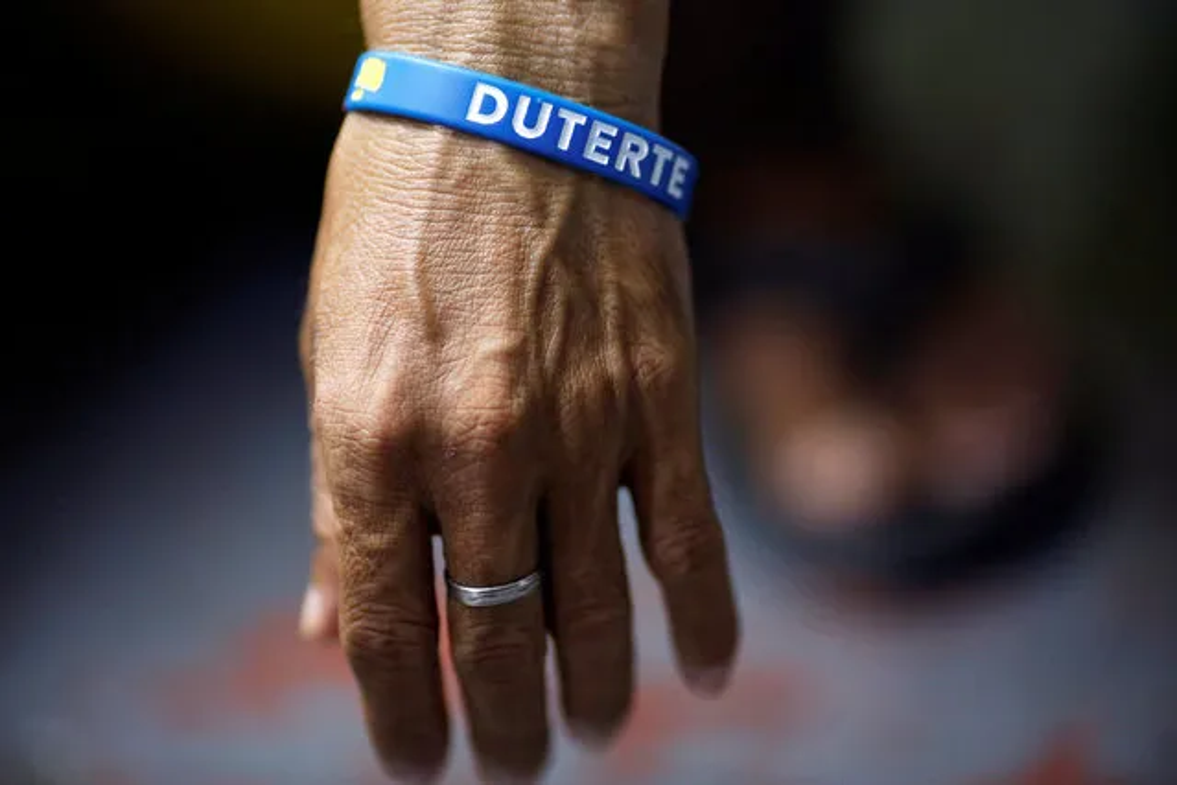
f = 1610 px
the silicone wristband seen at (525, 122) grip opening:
0.012 m
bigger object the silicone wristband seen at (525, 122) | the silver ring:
the silicone wristband
